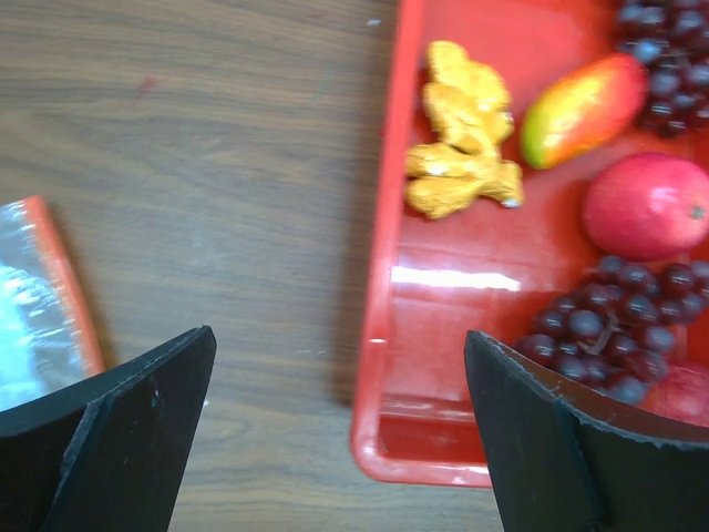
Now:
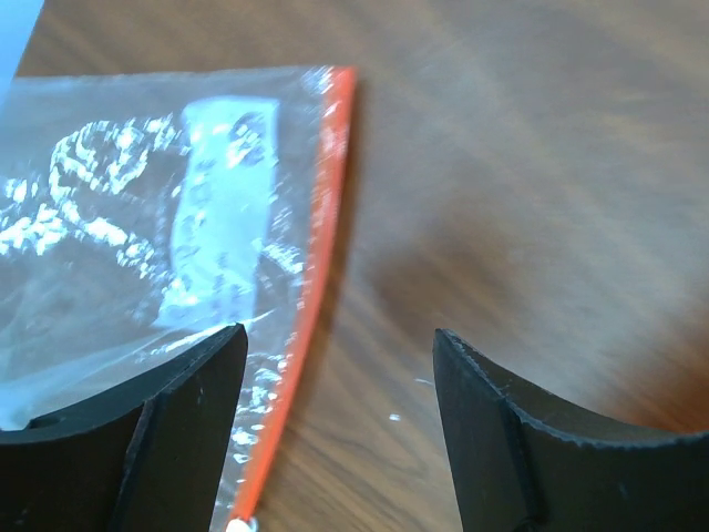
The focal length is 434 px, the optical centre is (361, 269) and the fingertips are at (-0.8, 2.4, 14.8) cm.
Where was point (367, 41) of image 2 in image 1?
[37, 177]
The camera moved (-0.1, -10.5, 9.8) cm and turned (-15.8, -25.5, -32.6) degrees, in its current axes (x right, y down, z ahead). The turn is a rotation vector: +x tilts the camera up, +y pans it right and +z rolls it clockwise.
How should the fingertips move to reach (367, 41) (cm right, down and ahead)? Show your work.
In image 1: (37, 177)
Lens distortion: small
Corrected for the turn = (37, 177) rotated by (15.8, 25.5, 32.6) degrees = (366, -36)
Parallax in y = -36 - 41 = -77 px
Pixels from centre = -36 - 269 = -305 px
Depth = (focal length · move down - pixels from centre · move ahead) / parallax = (434 · (-10.5) - (-305) · 9.8) / (-77) = (-4557 - (-2989)) / (-77) = -1568 / (-77) = 20.4 cm
Right of the camera = (x - centre x) · depth / focal length = (367 - 361) · 20.4 / 434 = 0.3 cm
Down from the camera = (y - centre y) · depth / focal length = (41 - 269) · 20.4 / 434 = -10.7 cm
Offset = (right, down, depth) - fingertips = (0.3, -10.7, 20.4) - (-0.8, 2.4, 14.8) = (1.1, -13.1, 5.6) cm
Between the fingers? no
